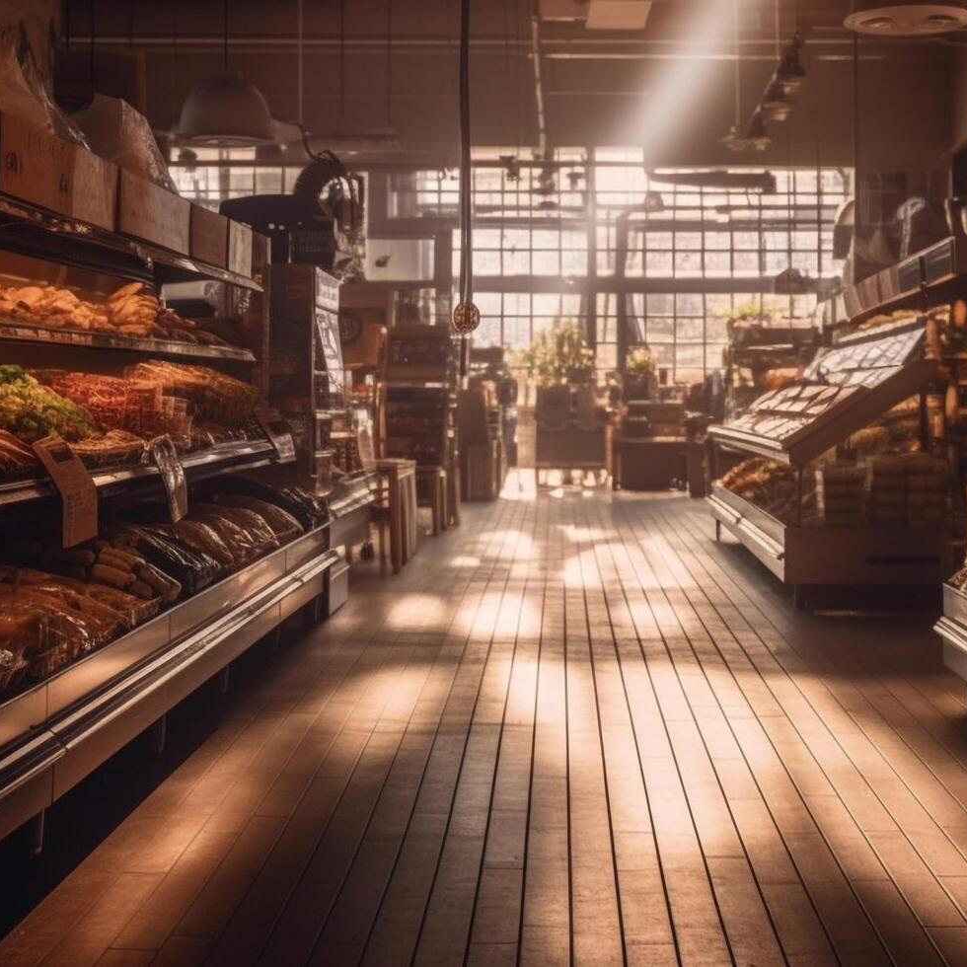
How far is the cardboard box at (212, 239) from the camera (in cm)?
580.9
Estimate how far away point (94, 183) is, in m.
4.43
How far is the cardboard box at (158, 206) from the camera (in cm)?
508.6
